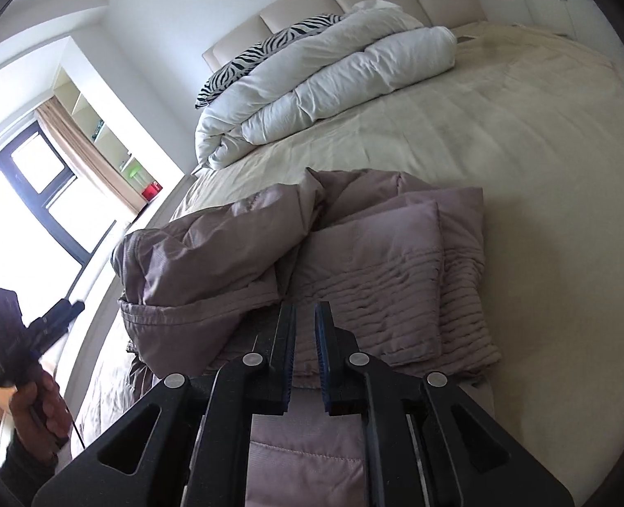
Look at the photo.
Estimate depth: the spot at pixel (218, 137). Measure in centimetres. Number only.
78.5
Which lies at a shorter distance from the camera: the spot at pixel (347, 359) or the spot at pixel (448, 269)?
spot at pixel (347, 359)
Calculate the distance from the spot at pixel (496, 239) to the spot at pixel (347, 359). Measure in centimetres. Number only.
19.7
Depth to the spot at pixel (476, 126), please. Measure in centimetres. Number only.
29.3
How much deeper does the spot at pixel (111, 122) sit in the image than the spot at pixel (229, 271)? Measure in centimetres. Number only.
112.7
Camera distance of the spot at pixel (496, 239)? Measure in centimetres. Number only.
18.8
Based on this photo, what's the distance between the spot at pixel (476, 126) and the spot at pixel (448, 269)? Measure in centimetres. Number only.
28.9
